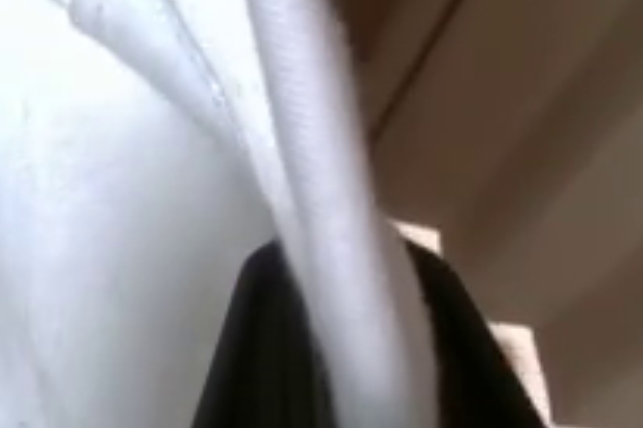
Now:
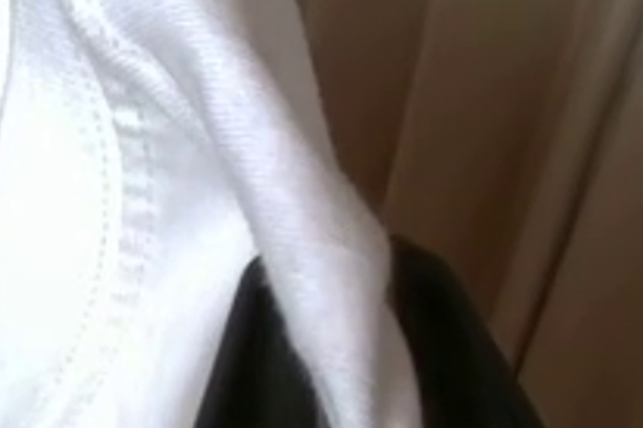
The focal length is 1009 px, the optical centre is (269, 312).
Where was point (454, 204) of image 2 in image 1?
out of view
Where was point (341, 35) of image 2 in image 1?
out of view
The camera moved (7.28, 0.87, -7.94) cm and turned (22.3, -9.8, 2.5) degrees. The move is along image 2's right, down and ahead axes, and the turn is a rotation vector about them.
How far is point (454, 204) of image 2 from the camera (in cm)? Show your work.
Same point in image 1: out of view, so can't triangulate
Estimated depth ≈ 105.9 cm
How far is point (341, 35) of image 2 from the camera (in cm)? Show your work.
Same point in image 1: out of view, so can't triangulate
Estimated depth ≈ 104.9 cm
